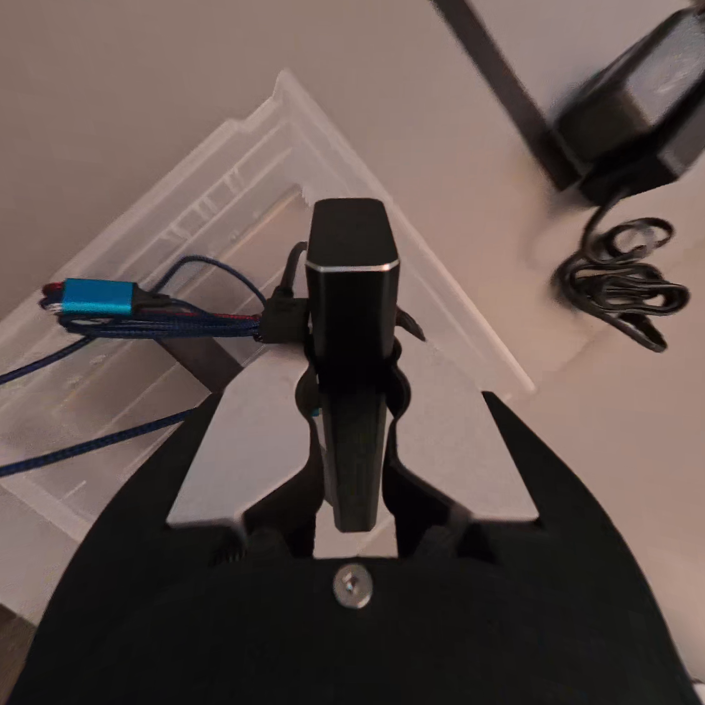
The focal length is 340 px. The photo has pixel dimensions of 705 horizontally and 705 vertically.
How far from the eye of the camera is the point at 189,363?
0.204 meters

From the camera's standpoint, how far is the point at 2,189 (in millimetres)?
239

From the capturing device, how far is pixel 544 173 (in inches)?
11.07

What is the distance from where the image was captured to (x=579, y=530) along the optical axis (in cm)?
6.0

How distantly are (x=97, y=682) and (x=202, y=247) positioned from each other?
0.231m

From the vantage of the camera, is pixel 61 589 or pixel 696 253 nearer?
pixel 61 589

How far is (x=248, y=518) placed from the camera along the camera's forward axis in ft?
0.211

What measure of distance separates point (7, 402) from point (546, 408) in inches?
16.33

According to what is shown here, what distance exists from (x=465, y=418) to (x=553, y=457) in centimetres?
2.0

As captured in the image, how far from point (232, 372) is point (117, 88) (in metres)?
0.213

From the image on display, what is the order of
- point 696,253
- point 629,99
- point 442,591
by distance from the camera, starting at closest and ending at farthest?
1. point 442,591
2. point 629,99
3. point 696,253

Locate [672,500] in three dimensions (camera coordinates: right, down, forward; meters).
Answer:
(0.360, 0.167, 0.371)

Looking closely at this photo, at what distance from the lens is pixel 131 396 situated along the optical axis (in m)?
0.270

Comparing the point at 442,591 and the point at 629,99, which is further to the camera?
the point at 629,99

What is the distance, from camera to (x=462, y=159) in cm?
27.2

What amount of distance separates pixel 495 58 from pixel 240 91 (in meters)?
0.200

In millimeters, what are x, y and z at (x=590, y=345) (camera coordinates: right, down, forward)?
(228, -7, 316)

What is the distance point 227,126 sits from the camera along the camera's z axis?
0.159m

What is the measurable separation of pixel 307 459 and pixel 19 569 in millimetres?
369

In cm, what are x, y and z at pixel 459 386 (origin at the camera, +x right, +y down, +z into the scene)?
(3.1, 1.0, 9.5)

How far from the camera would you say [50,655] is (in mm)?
48

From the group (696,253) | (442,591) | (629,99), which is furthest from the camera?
(696,253)

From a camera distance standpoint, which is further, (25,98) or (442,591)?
(25,98)
